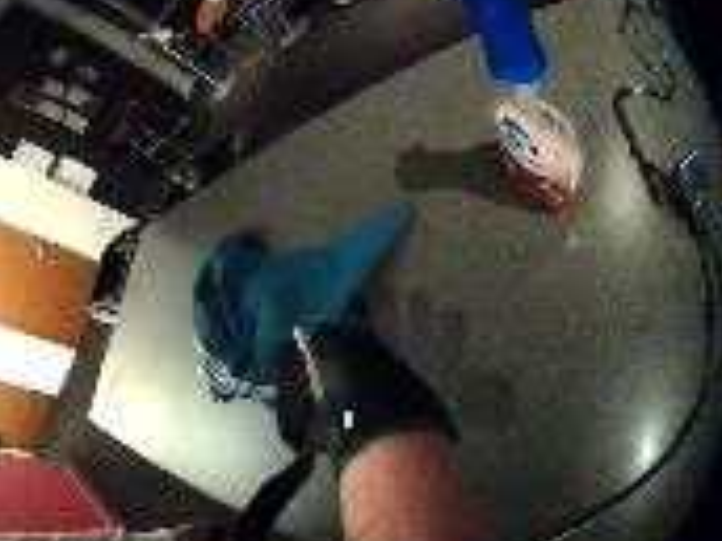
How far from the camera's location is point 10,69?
1784 millimetres

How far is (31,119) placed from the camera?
2.097 metres

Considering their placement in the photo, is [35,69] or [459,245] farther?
[35,69]

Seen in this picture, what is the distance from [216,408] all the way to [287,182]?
406mm

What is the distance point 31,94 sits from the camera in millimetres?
2065

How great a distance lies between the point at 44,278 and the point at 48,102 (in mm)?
2267

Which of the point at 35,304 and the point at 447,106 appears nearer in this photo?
the point at 447,106

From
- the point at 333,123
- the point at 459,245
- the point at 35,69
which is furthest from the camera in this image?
the point at 35,69

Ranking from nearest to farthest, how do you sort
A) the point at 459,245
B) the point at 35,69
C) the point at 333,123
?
the point at 459,245 → the point at 333,123 → the point at 35,69

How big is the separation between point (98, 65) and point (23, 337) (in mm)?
3811

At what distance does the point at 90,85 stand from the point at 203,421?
4387 mm

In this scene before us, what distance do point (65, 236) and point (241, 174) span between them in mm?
3795

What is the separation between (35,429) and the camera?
2569mm

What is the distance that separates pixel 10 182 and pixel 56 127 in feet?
2.896

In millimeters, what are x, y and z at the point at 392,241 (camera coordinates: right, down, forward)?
(39, -35, 422)

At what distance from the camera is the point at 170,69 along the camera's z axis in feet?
12.208

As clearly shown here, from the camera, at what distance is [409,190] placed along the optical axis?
0.437m

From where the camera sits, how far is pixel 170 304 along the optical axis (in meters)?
0.636

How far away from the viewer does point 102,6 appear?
269.4cm

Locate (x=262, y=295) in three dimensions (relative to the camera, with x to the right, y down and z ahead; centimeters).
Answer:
(-13.4, 3.5, 44.7)

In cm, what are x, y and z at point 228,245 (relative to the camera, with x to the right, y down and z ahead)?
(-21.4, -4.4, 51.6)

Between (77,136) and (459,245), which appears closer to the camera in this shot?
(459,245)

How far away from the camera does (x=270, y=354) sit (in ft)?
1.364
